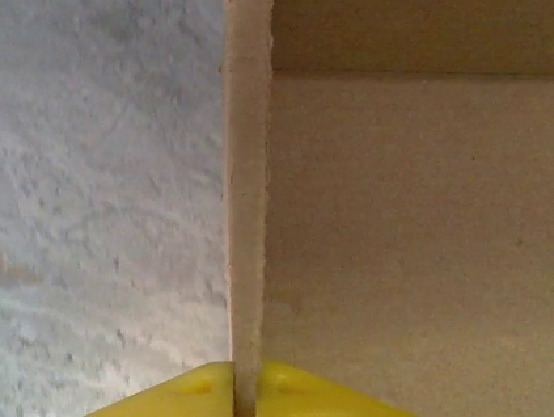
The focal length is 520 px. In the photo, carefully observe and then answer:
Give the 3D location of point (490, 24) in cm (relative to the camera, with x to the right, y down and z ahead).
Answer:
(4.5, -3.9, 11.2)

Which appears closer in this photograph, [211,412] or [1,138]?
[211,412]

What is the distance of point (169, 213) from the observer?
0.13 m

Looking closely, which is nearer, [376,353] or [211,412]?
[211,412]

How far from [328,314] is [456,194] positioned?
0.04 m

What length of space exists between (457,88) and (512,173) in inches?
1.00

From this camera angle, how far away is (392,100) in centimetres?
12.8

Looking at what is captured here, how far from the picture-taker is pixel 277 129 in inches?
4.87

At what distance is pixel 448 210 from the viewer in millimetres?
131

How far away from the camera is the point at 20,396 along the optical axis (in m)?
0.12

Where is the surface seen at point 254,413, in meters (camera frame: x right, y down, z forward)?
(-0.003, 0.028, 0.071)

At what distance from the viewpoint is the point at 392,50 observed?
4.68 inches

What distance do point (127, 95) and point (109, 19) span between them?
21 mm

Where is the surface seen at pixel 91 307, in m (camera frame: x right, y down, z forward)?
(-0.047, 0.025, 0.128)

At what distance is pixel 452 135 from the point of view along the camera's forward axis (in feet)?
0.43

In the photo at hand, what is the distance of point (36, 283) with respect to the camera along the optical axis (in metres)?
0.13

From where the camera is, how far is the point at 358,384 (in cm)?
12.9

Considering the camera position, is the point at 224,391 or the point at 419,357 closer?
the point at 224,391

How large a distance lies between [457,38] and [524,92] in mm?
30

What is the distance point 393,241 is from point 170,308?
0.191 feet

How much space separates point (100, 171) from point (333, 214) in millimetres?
60
